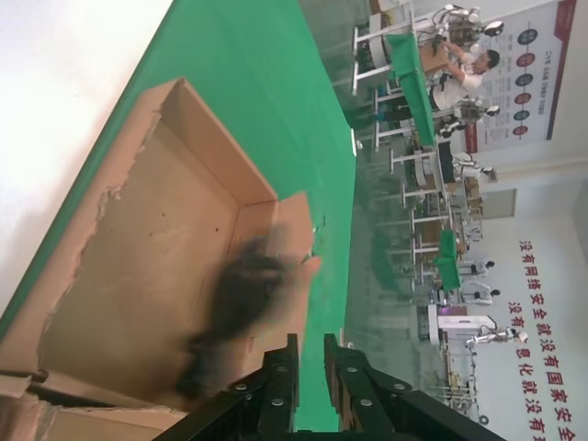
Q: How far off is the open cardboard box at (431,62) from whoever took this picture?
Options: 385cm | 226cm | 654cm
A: 385cm
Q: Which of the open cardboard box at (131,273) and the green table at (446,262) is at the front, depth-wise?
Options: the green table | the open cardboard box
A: the open cardboard box
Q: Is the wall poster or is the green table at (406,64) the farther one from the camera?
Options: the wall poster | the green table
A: the wall poster
